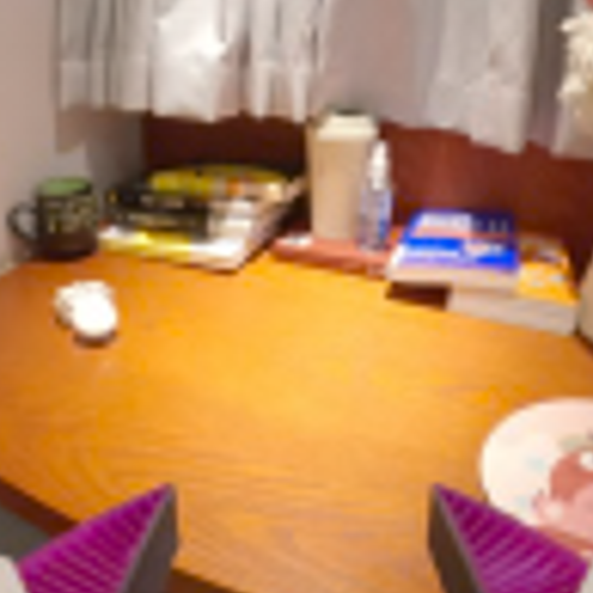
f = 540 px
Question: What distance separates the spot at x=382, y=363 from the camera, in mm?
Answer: Approximately 494 mm

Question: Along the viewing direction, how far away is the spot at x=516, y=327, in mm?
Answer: Approximately 556 mm

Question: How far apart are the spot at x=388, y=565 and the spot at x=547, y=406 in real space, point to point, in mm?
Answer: Approximately 224 mm

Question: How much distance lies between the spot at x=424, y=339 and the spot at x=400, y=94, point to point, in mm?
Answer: Approximately 321 mm

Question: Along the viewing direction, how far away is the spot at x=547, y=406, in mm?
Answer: Approximately 431 mm

